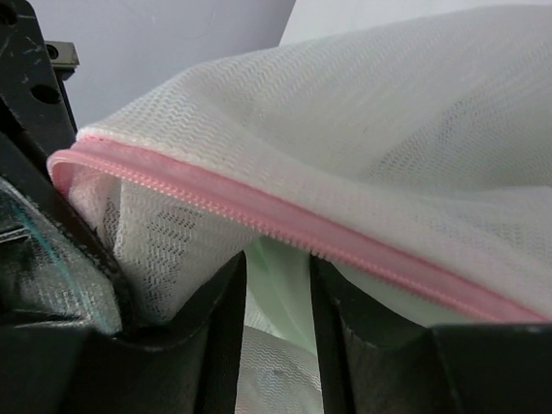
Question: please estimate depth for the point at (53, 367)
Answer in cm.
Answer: 3.2 cm

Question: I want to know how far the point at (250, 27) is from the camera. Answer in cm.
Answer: 54.9 cm

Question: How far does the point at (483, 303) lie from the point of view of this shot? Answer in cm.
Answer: 7.9 cm

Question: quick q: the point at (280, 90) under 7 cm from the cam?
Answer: no

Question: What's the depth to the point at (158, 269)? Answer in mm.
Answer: 73 mm

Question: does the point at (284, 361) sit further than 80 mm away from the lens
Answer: yes

